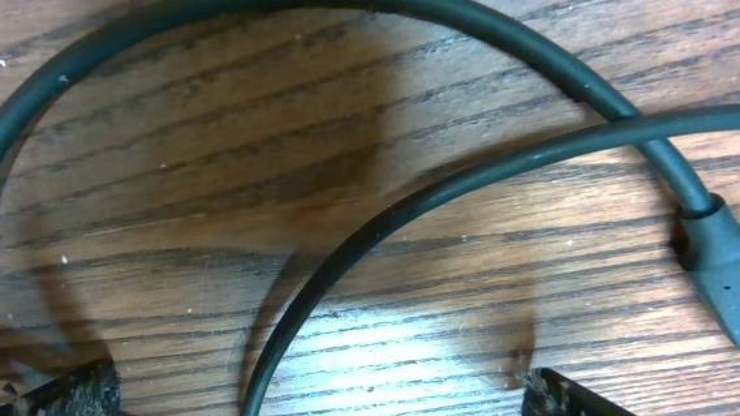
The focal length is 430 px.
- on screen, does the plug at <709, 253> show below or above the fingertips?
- above
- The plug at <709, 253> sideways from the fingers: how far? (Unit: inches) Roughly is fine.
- 3 in right
